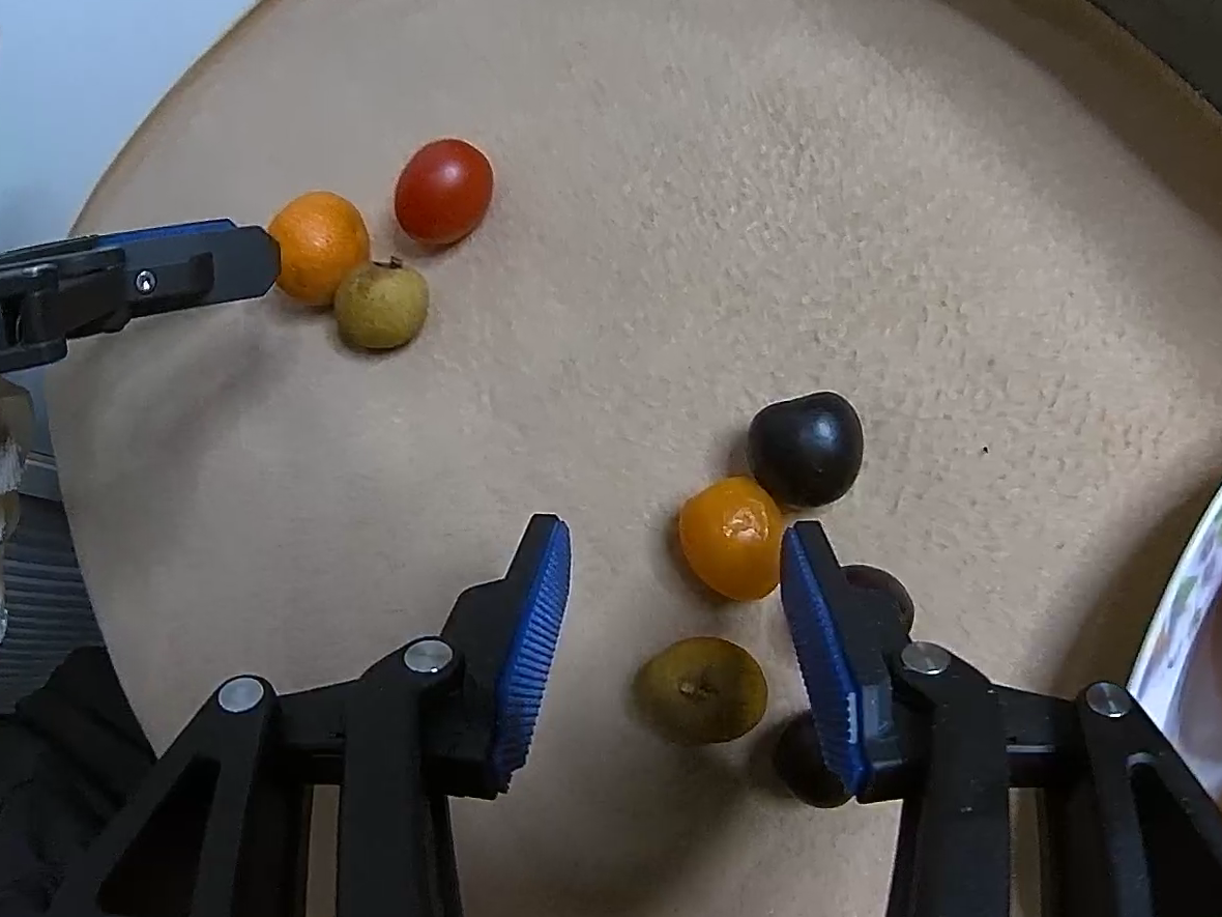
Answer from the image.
<question>Find the flowered plate. Give the pixel, then the depth in cm.</question>
<answer>1194,603, 10.4 centimeters</answer>
<question>Give a pixel on a small orange fruit, and its distance along the optical axis in cm.</question>
<answer>728,538, 13.6 centimeters</answer>
<question>Find a dark round fruit and give the pixel.</question>
<answer>804,448</answer>
